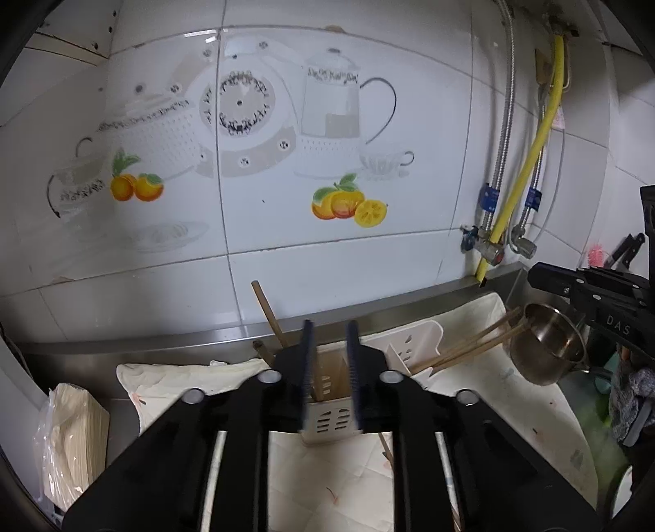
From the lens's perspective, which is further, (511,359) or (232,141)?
(511,359)

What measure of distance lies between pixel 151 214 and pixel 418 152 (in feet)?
1.059

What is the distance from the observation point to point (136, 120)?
0.160 metres

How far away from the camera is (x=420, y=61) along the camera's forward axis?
219 millimetres

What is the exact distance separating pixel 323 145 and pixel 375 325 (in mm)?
272

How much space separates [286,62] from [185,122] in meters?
0.114

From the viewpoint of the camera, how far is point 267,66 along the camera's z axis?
182 millimetres

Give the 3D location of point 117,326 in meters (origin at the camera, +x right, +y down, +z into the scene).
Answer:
(-0.300, 0.088, 0.254)

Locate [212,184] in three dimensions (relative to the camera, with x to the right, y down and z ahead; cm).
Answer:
(-11.8, -8.1, 22.7)

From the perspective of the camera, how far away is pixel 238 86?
0.605 ft

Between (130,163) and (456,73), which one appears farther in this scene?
(456,73)

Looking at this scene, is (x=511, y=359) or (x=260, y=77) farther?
(x=511, y=359)

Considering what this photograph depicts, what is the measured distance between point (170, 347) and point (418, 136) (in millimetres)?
421

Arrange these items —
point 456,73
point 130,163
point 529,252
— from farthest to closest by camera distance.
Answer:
point 529,252 → point 456,73 → point 130,163

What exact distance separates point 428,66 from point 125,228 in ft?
1.336

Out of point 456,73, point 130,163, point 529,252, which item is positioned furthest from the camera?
point 529,252

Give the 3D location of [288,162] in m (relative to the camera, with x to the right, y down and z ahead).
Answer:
(-0.042, -0.106, 0.244)

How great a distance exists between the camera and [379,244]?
338 mm

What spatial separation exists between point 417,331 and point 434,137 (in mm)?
256

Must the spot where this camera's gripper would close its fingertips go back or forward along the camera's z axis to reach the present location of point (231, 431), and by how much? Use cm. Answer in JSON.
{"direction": "back", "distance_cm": 7.6}

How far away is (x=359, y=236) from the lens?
1.052 ft

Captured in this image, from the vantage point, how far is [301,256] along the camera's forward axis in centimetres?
30.7

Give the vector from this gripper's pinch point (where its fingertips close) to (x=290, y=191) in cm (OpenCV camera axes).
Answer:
(-4.2, -11.3, 13.0)

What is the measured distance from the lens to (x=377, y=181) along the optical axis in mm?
289

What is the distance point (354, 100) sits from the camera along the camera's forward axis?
22.9 centimetres

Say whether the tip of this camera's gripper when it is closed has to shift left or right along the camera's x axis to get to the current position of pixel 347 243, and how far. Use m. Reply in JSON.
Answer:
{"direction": "right", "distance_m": 0.022}

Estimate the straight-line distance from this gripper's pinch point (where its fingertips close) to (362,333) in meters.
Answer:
0.264
